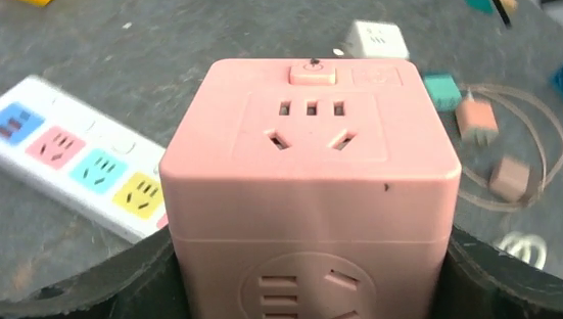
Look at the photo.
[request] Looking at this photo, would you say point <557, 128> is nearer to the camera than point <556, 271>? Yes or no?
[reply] No.
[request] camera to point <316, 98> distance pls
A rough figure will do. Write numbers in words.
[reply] Ten centimetres.
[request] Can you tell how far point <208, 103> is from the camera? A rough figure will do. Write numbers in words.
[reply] Ten centimetres.
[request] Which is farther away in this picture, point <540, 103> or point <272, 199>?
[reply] Point <540, 103>.
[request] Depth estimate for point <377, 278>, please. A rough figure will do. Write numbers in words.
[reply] Nine centimetres.
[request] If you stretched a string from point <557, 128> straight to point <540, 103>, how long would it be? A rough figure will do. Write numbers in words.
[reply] Four centimetres.
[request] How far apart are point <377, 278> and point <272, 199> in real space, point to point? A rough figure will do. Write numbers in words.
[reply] Three centimetres.
